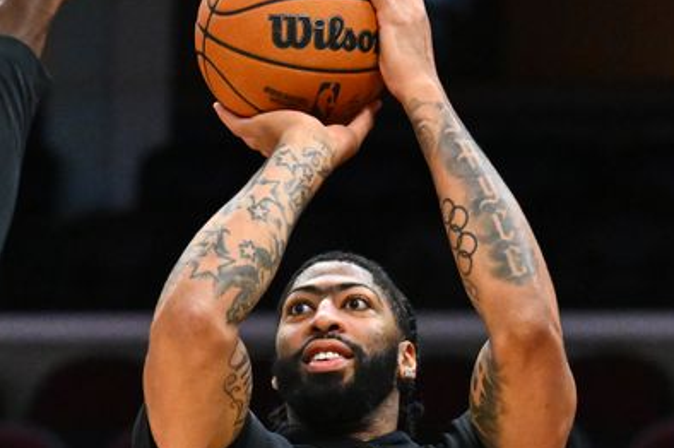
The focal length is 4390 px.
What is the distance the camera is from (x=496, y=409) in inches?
215

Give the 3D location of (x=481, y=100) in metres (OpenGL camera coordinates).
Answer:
(0.63, 0.54, -19.19)

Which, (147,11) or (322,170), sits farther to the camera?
(147,11)

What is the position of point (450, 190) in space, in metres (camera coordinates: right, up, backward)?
(0.15, 0.04, -5.63)

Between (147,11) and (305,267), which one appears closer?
(305,267)

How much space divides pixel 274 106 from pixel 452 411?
22.9 ft

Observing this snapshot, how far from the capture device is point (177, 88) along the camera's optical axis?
18.5 m

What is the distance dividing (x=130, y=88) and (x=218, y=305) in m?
12.6

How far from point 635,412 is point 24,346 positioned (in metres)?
2.46

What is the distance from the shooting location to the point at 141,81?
704 inches

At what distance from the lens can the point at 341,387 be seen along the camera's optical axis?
18.2 ft

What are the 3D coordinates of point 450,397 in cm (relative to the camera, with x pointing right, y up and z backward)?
(34, -51, -1296)

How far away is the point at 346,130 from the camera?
5.85 metres

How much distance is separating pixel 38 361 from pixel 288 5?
354 inches

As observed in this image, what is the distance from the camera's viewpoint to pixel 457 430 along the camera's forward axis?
5.69 m

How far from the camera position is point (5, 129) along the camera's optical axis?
17.4 ft

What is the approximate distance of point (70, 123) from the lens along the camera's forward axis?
58.7ft

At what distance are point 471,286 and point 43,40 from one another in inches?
25.0

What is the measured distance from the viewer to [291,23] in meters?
5.83

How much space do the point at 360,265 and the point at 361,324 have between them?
19 cm
